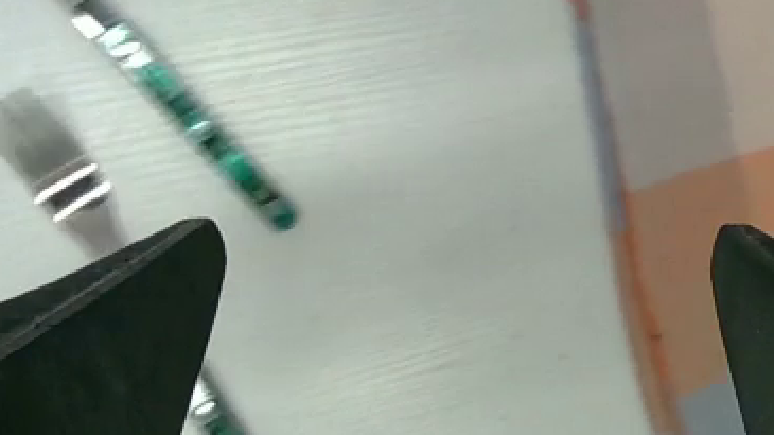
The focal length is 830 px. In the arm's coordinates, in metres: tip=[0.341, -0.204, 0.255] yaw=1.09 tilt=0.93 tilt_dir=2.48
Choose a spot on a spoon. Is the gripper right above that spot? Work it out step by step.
Spoon: at (104, 35)
Spot straight below the gripper: (362, 194)
Gap right in the image ≈ -0.111 m
Gap up in the image ≈ 0.068 m
Image right, in the arm's axes = (cos(yaw), sin(yaw)) = (cos(1.09), sin(1.09)) = (0.462, 0.887)
Image up, in the arm's axes = (-sin(yaw), cos(yaw)) = (-0.887, 0.462)
Move = gap right × image right + gap up × image up = -0.111 × (0.462, 0.887) + 0.068 × (-0.887, 0.462) = (-0.112, -0.067) m
New position = tip + move = (0.341, -0.204) + (-0.112, -0.067) = (0.229, -0.271) m
Distance to move = √((-0.112)² + (-0.067)²) = 0.131 m
Lined up (within 0.02 m)? 0.131 ≥ 0.02, so no
